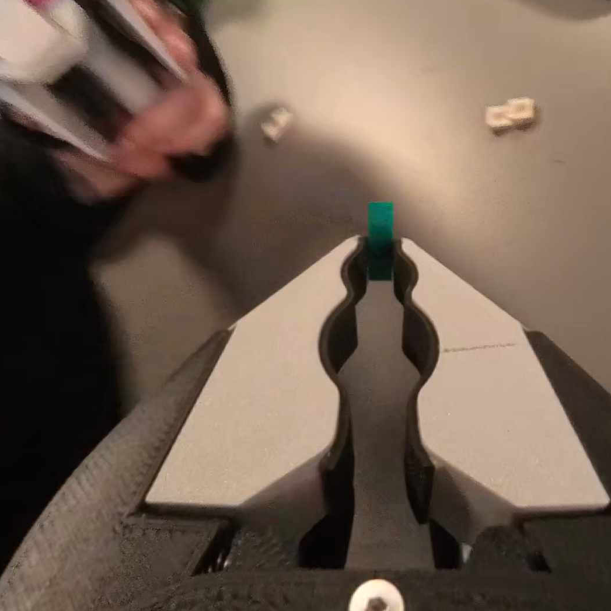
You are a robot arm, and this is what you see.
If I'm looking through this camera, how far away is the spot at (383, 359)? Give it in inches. Estimated at 7.0 inches.
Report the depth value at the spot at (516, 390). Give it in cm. 7.8 centimeters or so.
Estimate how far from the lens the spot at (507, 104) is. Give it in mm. Estimated at 168 millimeters.
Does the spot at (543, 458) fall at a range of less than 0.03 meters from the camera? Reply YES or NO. NO
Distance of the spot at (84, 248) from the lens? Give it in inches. It's 14.9 inches away.
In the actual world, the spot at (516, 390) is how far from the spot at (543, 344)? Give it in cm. Close to 1.5 centimeters.
